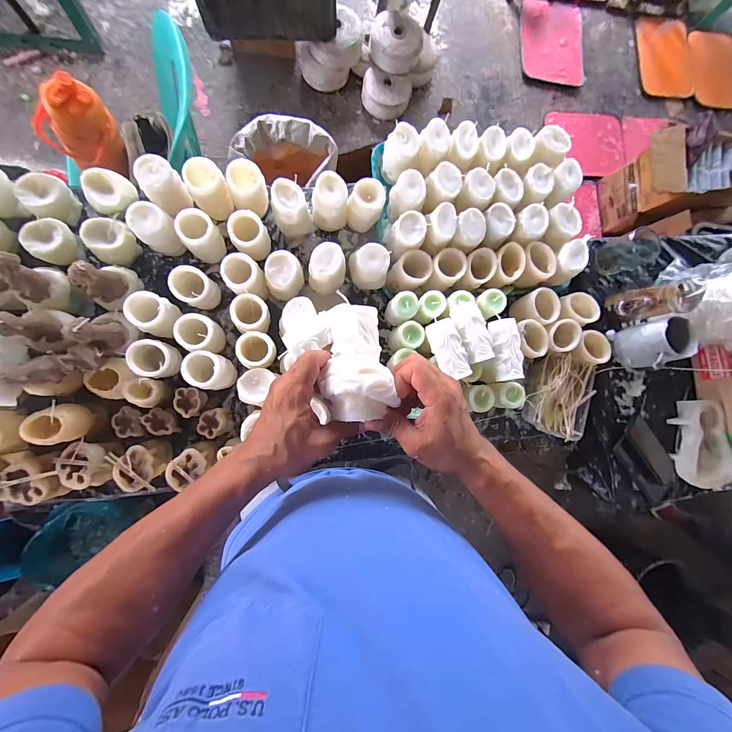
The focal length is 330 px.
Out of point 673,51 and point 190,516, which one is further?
point 673,51

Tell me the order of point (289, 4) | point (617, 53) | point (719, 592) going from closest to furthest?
point (289, 4) → point (719, 592) → point (617, 53)

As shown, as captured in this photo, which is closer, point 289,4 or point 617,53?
point 289,4

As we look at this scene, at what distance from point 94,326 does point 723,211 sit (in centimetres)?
205.9

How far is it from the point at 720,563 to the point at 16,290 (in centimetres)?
233.1

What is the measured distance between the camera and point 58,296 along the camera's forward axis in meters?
0.542

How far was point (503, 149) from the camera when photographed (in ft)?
2.123

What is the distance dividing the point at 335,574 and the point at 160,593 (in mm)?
172

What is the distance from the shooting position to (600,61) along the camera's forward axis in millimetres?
1582

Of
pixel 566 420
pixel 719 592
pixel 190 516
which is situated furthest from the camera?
pixel 719 592

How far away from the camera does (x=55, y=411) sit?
1.615 ft

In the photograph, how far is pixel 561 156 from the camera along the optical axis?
2.194 ft

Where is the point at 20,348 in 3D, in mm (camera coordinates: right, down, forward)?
(-531, -27, 502)

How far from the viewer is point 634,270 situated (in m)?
0.717

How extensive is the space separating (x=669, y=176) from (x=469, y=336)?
1281mm

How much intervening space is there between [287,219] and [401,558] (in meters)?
0.559

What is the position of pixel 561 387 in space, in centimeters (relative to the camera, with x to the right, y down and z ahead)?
(40.1, 4.4, 67.3)

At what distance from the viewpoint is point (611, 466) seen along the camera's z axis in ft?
2.287

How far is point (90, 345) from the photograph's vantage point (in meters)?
0.509

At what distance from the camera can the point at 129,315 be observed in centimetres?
52.0

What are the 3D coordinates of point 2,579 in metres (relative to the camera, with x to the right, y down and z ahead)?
(-1.076, 0.631, 0.967)

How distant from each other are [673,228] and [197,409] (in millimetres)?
1717
